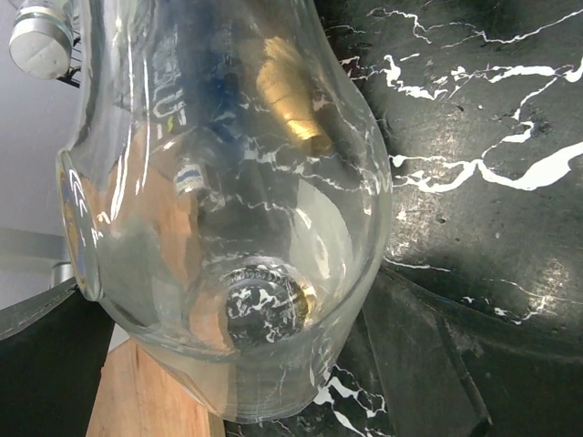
[request] Figure out whether pixel x=450, y=274 or pixel x=574, y=224 is nearer the camera.
[reply] pixel x=574, y=224
[request] distance camera pixel x=502, y=144
Answer in mm.
[reply] 196
[request] Check whether the distance from the camera to pixel x=442, y=222 is below 84 mm. True or false?
[reply] False
[request] Hey, which is nearer the camera, pixel x=414, y=67 or pixel x=60, y=307?
[reply] pixel x=60, y=307
[request] how far between pixel x=60, y=307 and pixel x=502, y=144
Answer in mm.
[reply] 196
[request] Tell me the distance from the viewpoint to pixel x=496, y=144. Answer in mm.
[reply] 198
[request] Distance of pixel x=442, y=222 relative to pixel x=574, y=224 in mm?
[reply] 52
